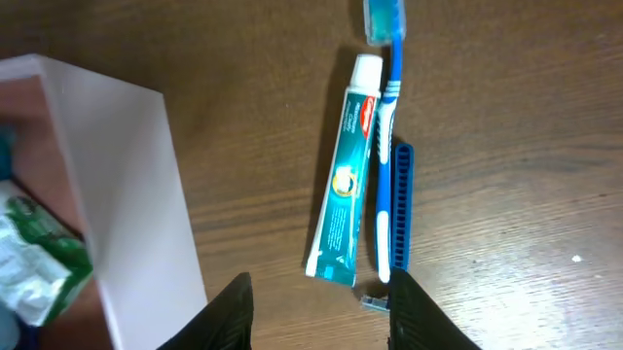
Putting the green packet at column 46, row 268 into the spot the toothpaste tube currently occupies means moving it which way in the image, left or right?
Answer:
Right
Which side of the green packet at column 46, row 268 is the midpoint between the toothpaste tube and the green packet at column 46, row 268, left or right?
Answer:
Right
